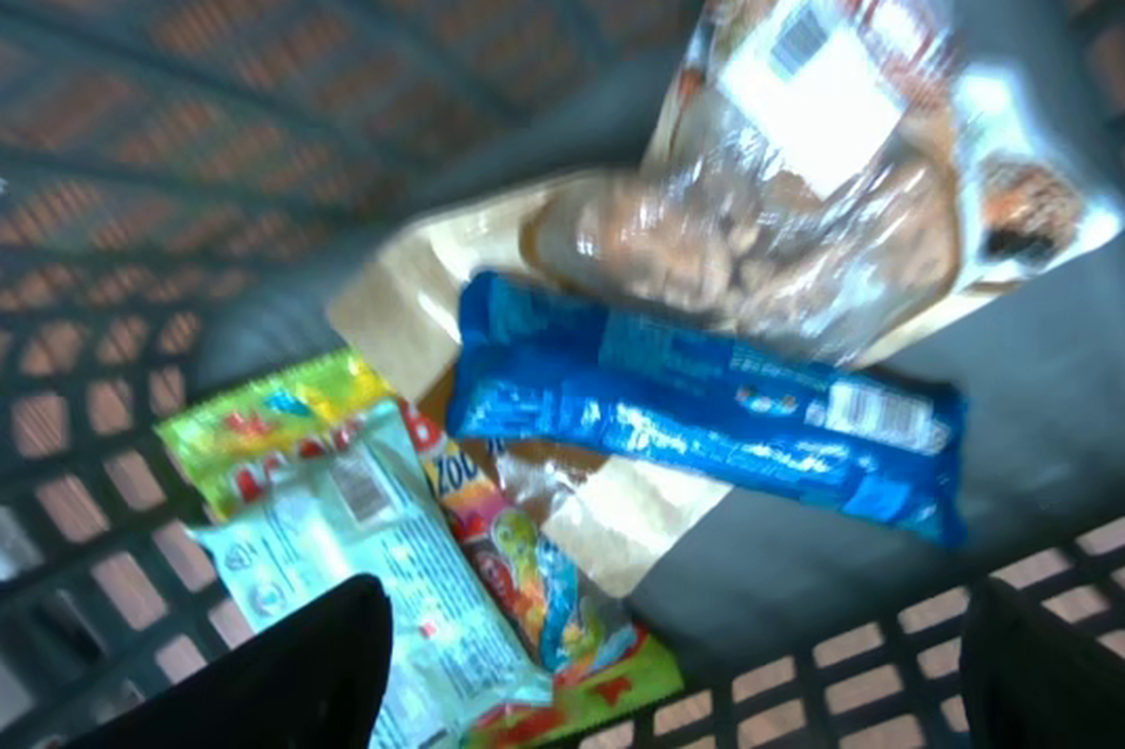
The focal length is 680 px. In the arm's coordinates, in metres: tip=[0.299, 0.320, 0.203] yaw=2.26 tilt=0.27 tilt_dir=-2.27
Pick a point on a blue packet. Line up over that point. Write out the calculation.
Blue packet: pixel (607, 380)
Going straight down, the gripper lands at: (684, 395)
Gap right in the picture ~ -0.026 m
Gap up in the picture ~ 0.005 m
Picture right, in the arm's axes = (cos(yaw), sin(yaw)) = (cos(2.26), sin(2.26)) = (-0.636, 0.772)
Picture up, in the arm's axes = (-sin(yaw), cos(yaw)) = (-0.772, -0.636)
Move = gap right * picture right + gap up * picture up = -0.026 * (-0.636, 0.772) + 0.005 * (-0.772, -0.636) = (0.013, -0.023) m
Target = tip + move = (0.299, 0.320) + (0.013, -0.023) = (0.312, 0.297) m
Length of the move = sqrt(0.013**2 + (-0.023)**2) = 0.026 m
Lined up before the move (within 0.02 m)? 0.026 >= 0.02, so no
